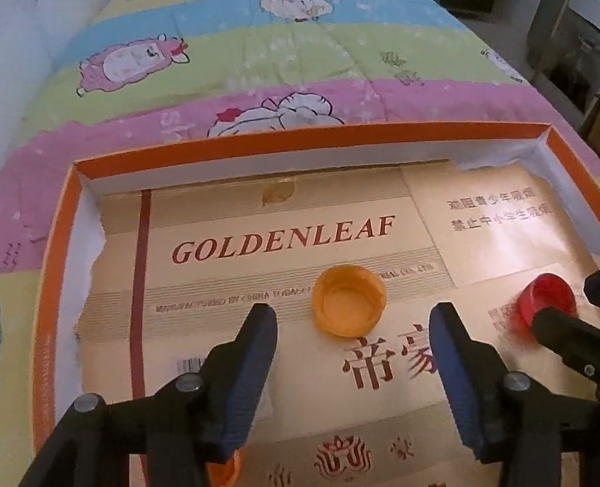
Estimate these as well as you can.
The camera sees pixel <97, 252> at a depth of 17.4 cm.
Of pixel <370, 436> and pixel <520, 184>, the more remote from the camera is pixel <520, 184>.
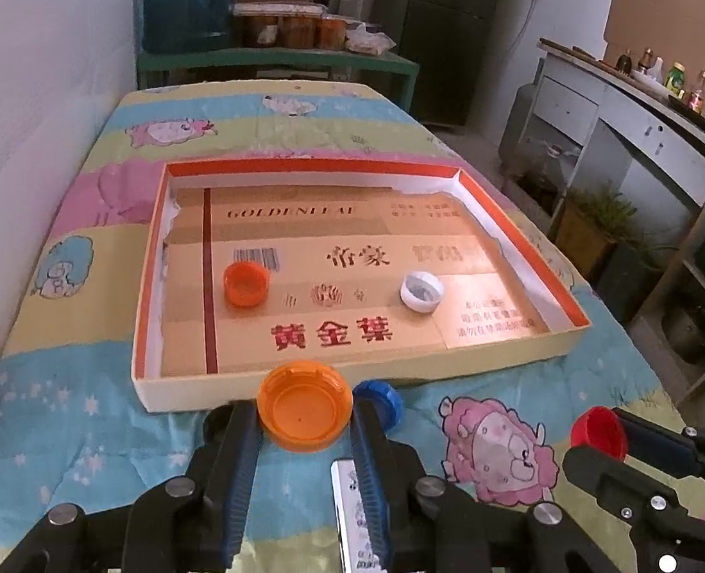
The camera sees pixel <32, 260> at a depth of 25.4 cm.
Of pixel <415, 205> and pixel <203, 169>, the more remote from the camera is pixel <415, 205>.
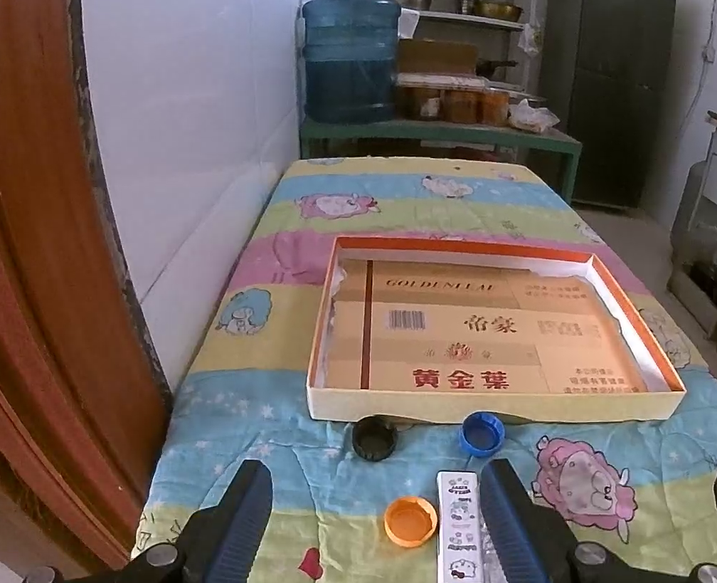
The camera sees pixel <380, 227> at a depth of 57.6 cm.
Of pixel <238, 333> and pixel <662, 86>, the more remote from the camera is pixel <662, 86>.
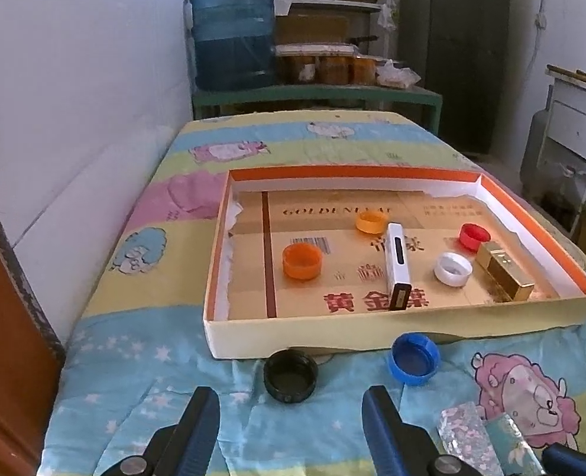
The camera sees pixel <413, 61> at a depth of 195.3 cm.
Of pixel <394, 473> and pixel <142, 195>, the more remote from the camera is pixel <142, 195>.
